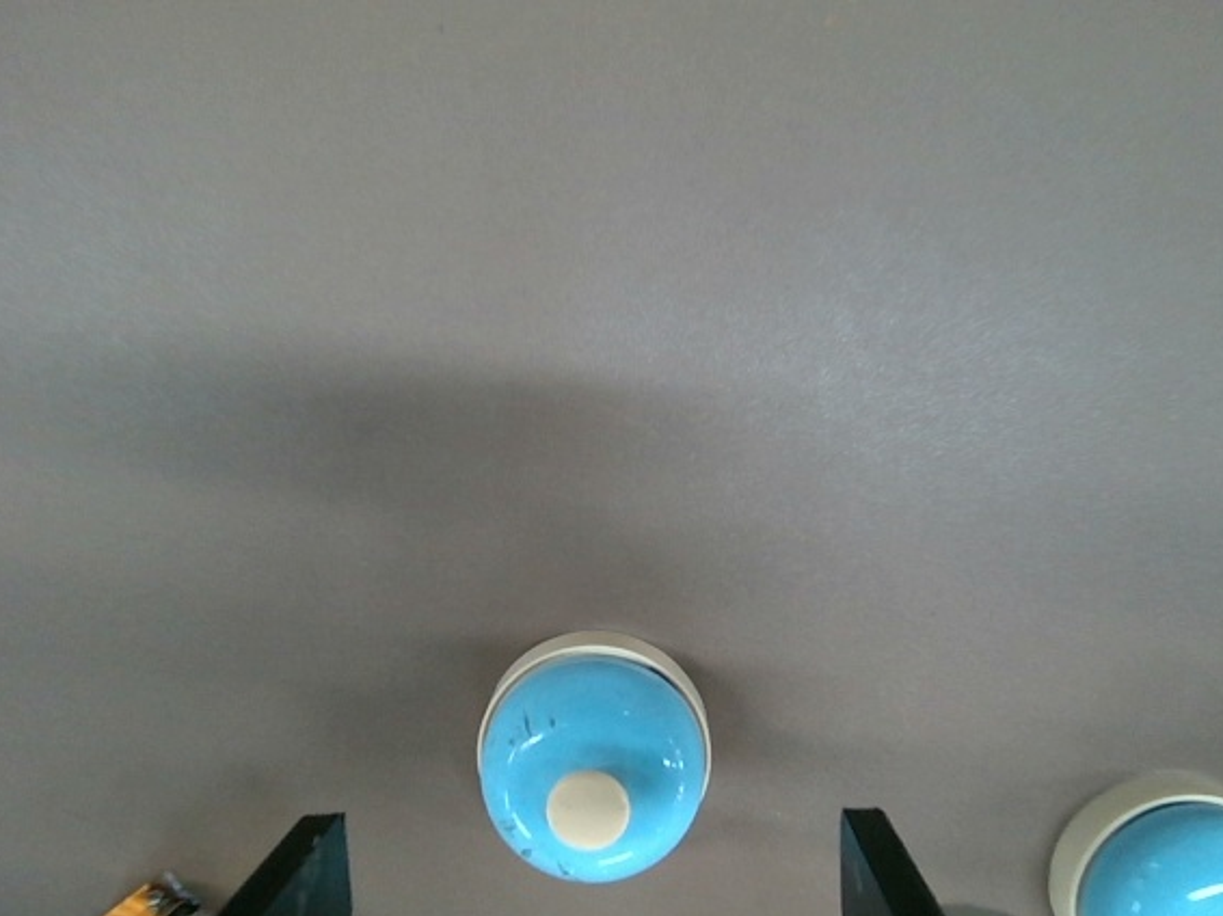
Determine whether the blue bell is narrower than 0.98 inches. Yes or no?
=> No
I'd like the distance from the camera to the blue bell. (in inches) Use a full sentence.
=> The blue bell has a depth from the camera of 8.0 inches.
